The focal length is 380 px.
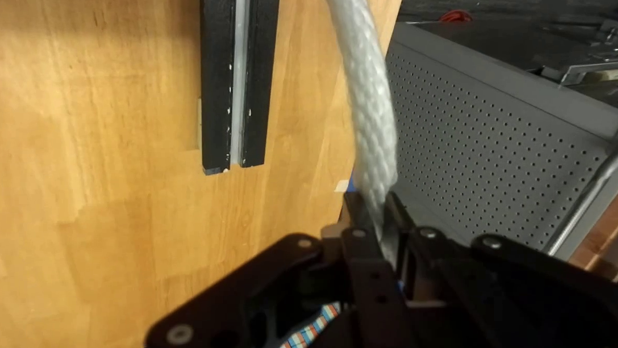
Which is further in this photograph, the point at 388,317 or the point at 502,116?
the point at 502,116

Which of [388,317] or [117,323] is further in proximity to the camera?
[117,323]

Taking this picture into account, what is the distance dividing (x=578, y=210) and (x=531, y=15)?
1274 millimetres

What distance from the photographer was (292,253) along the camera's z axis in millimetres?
114

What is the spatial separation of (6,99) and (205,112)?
16.5 cm

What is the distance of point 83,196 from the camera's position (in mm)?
408

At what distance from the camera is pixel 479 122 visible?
0.99 metres

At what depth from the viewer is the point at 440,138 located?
1.11 metres

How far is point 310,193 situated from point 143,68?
12.17 inches

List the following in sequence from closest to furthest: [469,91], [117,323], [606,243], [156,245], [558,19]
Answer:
[156,245]
[117,323]
[606,243]
[469,91]
[558,19]

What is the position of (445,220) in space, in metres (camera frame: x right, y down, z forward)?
(0.409, 0.141, 1.149)

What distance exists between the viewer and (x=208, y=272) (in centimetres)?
57.6

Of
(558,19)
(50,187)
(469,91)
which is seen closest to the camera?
(50,187)

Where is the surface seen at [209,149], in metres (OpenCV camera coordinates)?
(-0.101, -0.025, 0.387)

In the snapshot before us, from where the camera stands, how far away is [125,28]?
342 mm

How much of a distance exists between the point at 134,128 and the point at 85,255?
0.576 ft

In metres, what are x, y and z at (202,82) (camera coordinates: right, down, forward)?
(-0.098, -0.084, 0.352)

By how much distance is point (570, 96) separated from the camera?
2.661 ft

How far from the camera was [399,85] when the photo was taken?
120.3 centimetres

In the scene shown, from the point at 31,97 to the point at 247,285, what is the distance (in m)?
0.34

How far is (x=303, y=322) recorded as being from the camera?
11.9cm

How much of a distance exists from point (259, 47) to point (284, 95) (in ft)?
0.39

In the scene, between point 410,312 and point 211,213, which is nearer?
point 410,312
